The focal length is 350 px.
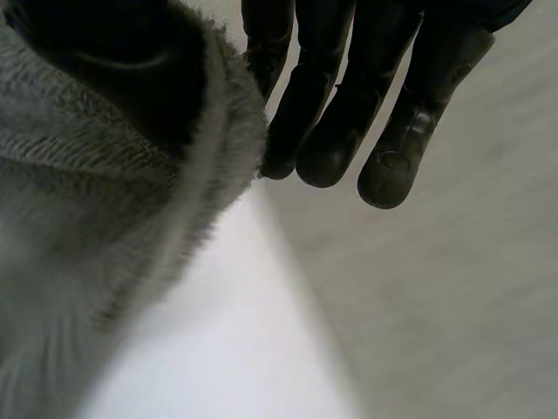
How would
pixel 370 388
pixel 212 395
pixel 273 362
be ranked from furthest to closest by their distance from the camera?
pixel 370 388
pixel 273 362
pixel 212 395

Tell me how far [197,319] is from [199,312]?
10 millimetres

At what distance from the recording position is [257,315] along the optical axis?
1.508 feet

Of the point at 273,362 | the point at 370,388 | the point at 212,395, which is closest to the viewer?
the point at 212,395

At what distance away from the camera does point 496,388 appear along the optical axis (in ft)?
1.644

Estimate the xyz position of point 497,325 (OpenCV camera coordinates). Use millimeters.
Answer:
(325, 174, 500)

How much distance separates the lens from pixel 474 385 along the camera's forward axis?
0.514m

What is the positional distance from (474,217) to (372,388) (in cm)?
33.1

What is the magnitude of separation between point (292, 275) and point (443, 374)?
11.07 inches

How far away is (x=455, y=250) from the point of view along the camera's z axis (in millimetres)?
524

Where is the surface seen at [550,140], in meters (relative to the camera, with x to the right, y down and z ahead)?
(0.379, -0.091, 0.469)

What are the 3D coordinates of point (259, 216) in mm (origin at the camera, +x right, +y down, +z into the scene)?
(-29, 18, 596)

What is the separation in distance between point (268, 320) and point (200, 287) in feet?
0.409

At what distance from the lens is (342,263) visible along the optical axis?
1.980 feet

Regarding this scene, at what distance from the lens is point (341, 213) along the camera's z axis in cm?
60.3

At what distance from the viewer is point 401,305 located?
56.0 cm

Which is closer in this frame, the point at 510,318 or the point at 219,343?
the point at 219,343

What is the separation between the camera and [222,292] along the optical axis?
1.390 ft

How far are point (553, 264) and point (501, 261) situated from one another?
60mm

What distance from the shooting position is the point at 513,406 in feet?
1.614

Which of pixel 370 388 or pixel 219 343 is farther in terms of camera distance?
pixel 370 388

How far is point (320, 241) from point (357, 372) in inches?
9.25

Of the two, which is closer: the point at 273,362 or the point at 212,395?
the point at 212,395
